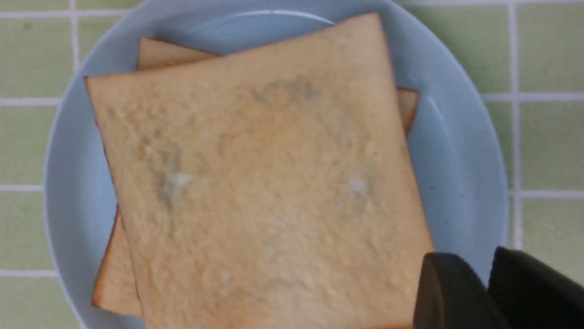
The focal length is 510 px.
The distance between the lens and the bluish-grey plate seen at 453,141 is 8.7 in.
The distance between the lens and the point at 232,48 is 8.8 in.
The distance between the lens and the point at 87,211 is 8.8 in.
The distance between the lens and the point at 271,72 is 7.8 in.
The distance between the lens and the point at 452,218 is 8.7 in.
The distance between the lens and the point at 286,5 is 8.6 in.
